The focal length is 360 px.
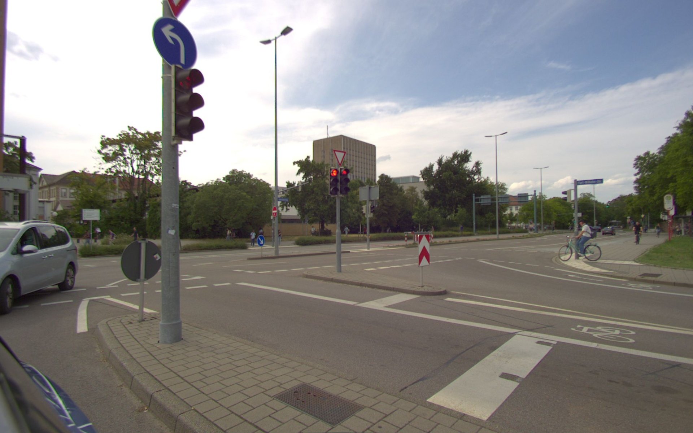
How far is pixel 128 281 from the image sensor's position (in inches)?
415

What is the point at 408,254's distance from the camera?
20584 millimetres

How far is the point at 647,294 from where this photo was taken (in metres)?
8.81

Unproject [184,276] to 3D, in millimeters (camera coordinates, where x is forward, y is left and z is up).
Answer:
(11356, 4934, -1895)

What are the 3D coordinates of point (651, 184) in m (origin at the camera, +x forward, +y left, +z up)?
(52.85, -45.53, 4.37)

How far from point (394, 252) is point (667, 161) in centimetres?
5773

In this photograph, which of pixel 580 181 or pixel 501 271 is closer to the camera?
pixel 501 271

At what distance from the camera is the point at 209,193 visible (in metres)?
41.3

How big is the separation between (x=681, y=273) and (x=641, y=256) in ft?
16.2

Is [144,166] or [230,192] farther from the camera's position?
[144,166]

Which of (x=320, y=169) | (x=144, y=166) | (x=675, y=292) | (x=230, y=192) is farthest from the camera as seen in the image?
(x=144, y=166)

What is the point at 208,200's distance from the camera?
38.5m

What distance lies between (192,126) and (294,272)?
842 centimetres

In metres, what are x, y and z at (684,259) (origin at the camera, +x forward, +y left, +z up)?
(14.59, -13.91, -1.74)

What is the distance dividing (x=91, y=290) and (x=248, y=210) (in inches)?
1150

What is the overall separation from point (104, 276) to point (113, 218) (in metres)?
49.7

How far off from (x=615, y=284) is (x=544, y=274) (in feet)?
7.27

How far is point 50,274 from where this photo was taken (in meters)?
8.11

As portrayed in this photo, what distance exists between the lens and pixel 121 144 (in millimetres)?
51187

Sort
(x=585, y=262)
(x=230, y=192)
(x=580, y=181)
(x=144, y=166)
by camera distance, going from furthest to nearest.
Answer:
(x=144, y=166) → (x=230, y=192) → (x=580, y=181) → (x=585, y=262)

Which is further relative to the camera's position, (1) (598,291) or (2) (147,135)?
(2) (147,135)

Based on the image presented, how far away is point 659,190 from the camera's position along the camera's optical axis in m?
51.6

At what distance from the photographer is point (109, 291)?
8.68 meters
